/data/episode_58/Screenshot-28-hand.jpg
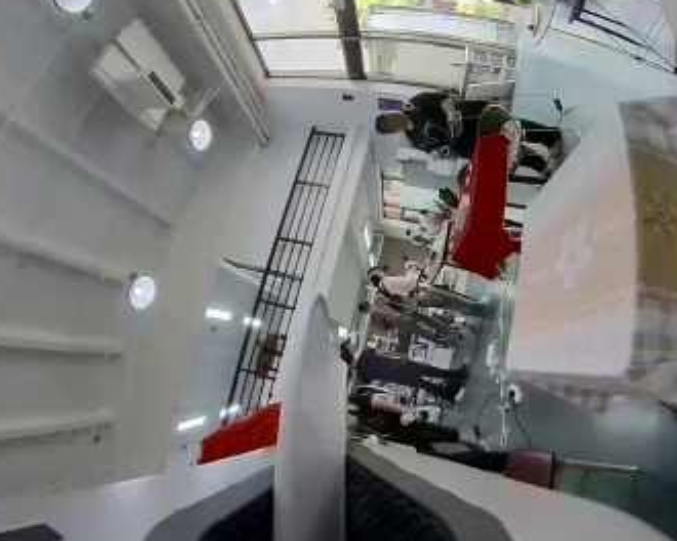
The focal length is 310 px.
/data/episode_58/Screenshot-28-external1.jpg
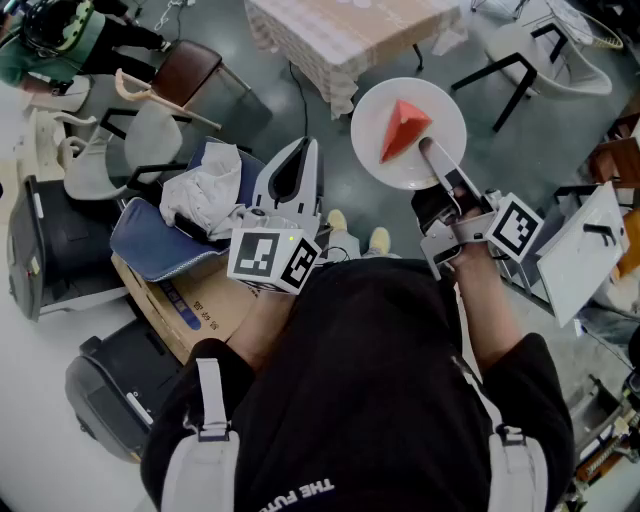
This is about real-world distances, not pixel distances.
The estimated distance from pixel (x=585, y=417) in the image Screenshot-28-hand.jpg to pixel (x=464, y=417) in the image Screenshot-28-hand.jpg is 225 centimetres.
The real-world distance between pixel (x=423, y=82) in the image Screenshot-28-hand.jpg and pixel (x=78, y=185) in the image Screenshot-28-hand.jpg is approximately 603 centimetres.
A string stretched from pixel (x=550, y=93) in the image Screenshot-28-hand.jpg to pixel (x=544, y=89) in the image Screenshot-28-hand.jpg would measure 25 centimetres.
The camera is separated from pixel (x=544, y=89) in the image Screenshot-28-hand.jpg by 272 centimetres.
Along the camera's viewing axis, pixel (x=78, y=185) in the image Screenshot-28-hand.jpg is 414 centimetres out.
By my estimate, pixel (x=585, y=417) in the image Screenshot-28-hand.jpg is 123 centimetres from the camera.
